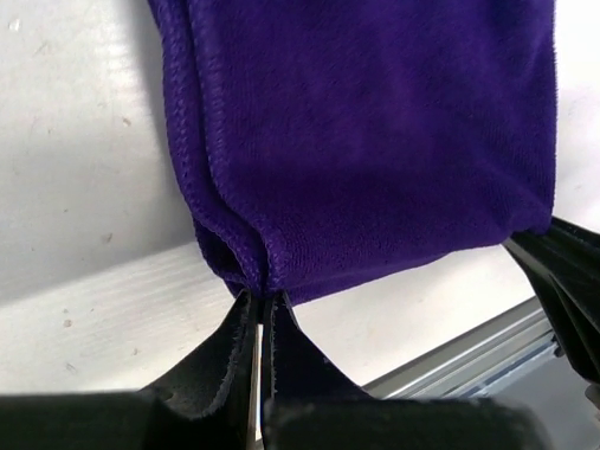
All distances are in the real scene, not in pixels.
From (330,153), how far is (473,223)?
6.5 centimetres

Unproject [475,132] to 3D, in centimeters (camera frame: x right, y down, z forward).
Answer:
(6.9, -3.6, 18.1)

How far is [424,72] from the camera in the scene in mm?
164

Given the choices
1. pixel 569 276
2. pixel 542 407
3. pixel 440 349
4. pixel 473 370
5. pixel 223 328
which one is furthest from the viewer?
pixel 542 407

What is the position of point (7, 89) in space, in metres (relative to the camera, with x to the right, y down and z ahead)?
(-0.074, -0.034, 0.114)

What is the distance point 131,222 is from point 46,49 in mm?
58

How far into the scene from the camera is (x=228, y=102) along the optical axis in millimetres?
131

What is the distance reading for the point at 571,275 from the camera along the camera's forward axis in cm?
17.8

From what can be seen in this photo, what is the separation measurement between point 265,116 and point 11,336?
4.39 inches

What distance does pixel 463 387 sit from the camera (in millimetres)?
371

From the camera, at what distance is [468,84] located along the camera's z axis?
173 millimetres

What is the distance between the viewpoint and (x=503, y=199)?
0.600 feet

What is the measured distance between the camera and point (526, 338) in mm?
383

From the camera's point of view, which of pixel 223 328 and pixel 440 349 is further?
pixel 440 349

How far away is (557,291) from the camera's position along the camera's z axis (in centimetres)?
19.6

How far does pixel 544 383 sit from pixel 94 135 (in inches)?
19.48

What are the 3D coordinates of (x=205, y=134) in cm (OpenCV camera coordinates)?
(-2.7, -2.6, 13.2)

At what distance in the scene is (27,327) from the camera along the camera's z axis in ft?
0.500

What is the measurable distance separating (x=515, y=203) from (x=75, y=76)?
0.162 metres

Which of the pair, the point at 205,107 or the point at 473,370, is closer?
the point at 205,107

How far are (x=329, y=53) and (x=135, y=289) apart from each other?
10.6 cm

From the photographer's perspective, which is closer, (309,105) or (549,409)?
(309,105)

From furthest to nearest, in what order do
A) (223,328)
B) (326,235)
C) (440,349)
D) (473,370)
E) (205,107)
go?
(473,370)
(440,349)
(326,235)
(205,107)
(223,328)
